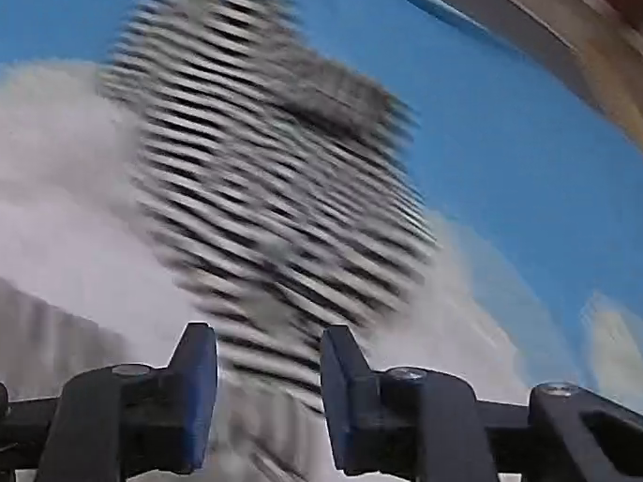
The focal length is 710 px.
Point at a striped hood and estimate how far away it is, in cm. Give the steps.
Pixel: (276, 186)
Opposite edges: (113, 53), (396, 309)
Span in pixels = sqrt((396 - 113)^2 + (309 - 53)^2) = 382 px
Real span ≈ 28.5 cm
Distance from the camera = focal length * real span / span in pixels = 710 * 28.5 / 382 = 53.0 cm
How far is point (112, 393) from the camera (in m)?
0.10
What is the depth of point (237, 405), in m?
0.38
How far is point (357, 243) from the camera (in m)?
0.52
